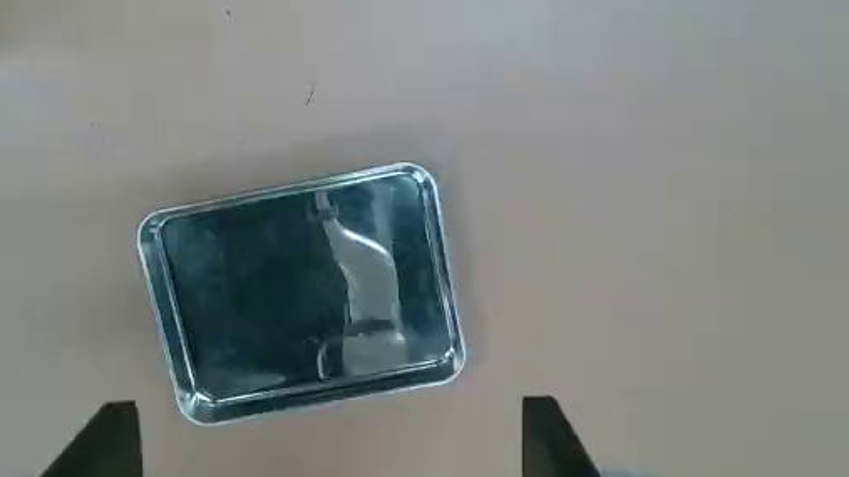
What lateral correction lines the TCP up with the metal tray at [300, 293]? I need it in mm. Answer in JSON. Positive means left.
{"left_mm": 58}
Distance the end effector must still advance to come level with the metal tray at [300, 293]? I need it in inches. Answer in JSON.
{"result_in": 16.6}
